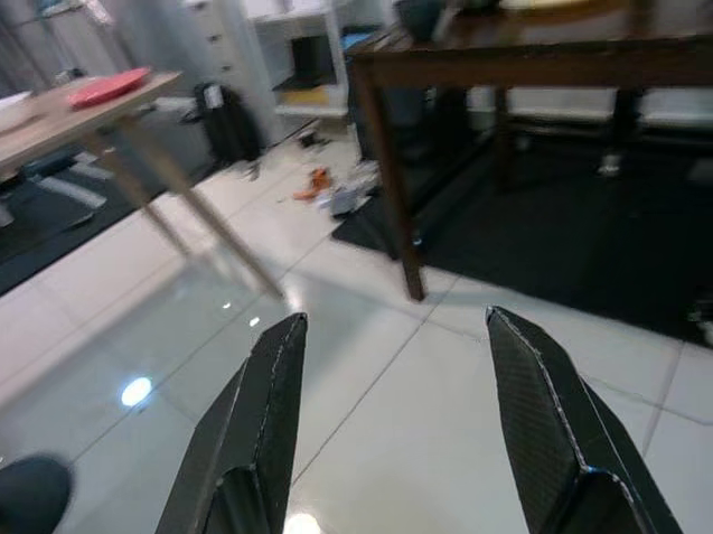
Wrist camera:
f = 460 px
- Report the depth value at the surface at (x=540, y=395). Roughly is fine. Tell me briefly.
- Depth: 0.08 metres.
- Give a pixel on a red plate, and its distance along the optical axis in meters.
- (x=106, y=87), 0.99 metres
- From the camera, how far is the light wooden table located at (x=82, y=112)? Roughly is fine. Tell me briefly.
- Roughly 0.93 metres.
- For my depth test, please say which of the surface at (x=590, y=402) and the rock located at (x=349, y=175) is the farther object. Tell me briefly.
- The camera can't see the rock from here.
